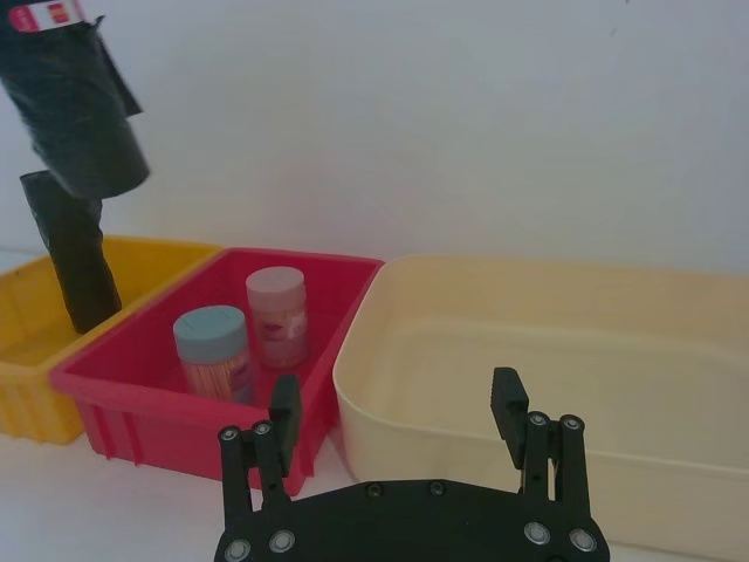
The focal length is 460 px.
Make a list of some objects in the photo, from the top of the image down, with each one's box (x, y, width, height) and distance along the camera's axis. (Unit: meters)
yellow plastic bin: [0, 237, 220, 207]; 0.469 m
red plastic bin: [51, 249, 331, 245]; 0.287 m
beige plastic bin: [335, 256, 414, 306]; 0.424 m

